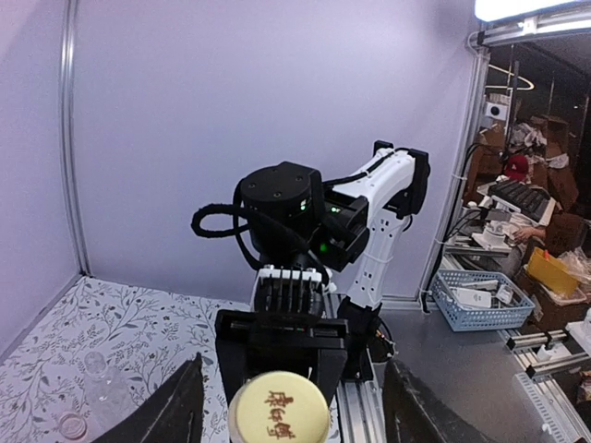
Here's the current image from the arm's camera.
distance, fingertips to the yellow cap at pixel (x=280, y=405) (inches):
0.4
